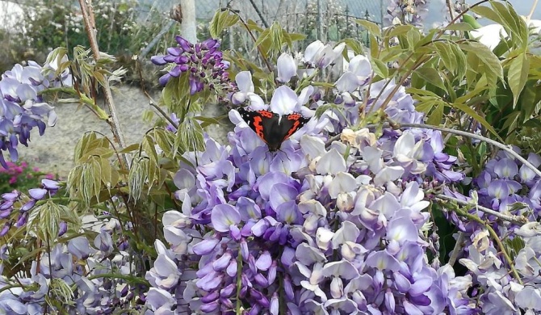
more remote of the spot at pixel <319, 263> and the bunch of wisteria blossoms @ <195, 65>: bunch of wisteria blossoms @ <195, 65>
depth separation the spot at pixel <232, 262> to the spot at pixel <506, 162> (millimeters): 200
depth at the butterfly @ <273, 125> (millimeters): 755
the spot at pixel <245, 85> camera distance (millimeters): 875
the thin twig @ <487, 211> depth (millimeters): 839
